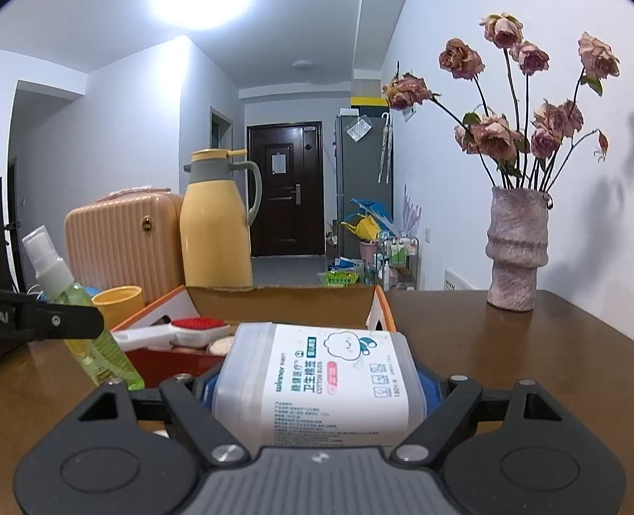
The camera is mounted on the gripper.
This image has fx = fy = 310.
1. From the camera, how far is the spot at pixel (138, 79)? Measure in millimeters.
2470 millimeters.
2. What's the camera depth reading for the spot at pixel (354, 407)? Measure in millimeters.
Around 95 millimeters.
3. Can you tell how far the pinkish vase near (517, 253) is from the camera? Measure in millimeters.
Looks like 503 millimeters.
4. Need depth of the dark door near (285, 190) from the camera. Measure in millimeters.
4772 millimeters or so.
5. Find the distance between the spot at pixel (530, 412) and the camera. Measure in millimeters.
Maybe 69 millimeters.
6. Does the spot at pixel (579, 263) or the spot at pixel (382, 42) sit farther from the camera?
The spot at pixel (382, 42) is further away.
